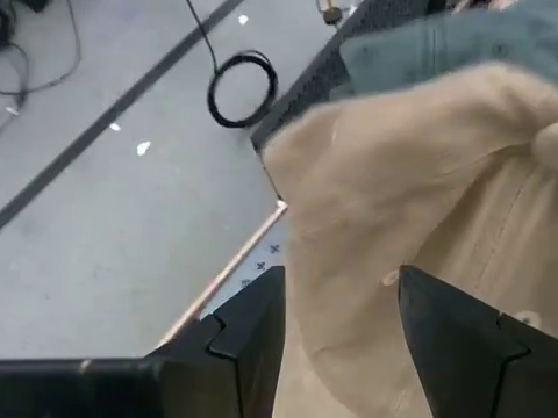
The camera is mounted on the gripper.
- Which one is more in the foreground, point (127,276) or point (412,328)?
- That would be point (412,328).
- How far does point (469,55) lie from the point of view of this shot?
- 0.6 ft or so.
- Estimate the real-world distance between point (167,124) and point (127,276).
- The distance is about 2.0 ft.
